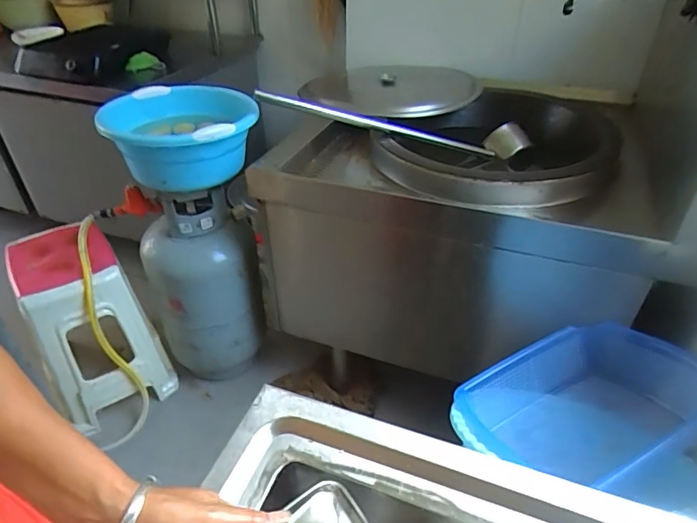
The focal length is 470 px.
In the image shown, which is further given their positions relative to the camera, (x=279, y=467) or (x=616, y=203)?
(x=616, y=203)

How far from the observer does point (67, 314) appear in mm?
1166

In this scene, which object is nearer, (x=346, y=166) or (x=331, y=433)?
(x=331, y=433)

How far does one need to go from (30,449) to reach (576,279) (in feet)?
2.854

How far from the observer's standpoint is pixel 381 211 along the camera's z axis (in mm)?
968

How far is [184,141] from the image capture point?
0.963 m

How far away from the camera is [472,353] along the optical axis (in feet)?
3.623

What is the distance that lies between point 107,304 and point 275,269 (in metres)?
0.435

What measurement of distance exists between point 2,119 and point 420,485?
6.007 ft

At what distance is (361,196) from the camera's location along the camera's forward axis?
0.953 m

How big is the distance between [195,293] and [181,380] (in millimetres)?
401

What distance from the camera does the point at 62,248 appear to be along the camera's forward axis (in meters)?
1.287

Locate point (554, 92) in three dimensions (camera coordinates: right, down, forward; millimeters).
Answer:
(648, -532, 1491)

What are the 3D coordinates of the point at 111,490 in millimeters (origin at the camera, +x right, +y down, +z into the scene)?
(-158, 153, 314)

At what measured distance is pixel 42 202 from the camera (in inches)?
71.19

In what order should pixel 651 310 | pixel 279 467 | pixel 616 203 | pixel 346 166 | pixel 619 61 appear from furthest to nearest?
1. pixel 619 61
2. pixel 346 166
3. pixel 616 203
4. pixel 651 310
5. pixel 279 467

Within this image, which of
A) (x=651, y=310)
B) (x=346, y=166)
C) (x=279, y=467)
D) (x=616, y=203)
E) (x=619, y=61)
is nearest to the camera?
(x=279, y=467)

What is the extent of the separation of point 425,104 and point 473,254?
50.5cm

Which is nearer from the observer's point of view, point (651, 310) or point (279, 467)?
point (279, 467)

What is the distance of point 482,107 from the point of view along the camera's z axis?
136.1 centimetres

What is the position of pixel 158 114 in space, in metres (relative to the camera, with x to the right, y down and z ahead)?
(-0.472, -0.365, 1.175)

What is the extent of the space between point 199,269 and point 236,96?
1.450 feet

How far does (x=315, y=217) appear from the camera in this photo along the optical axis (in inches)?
40.77
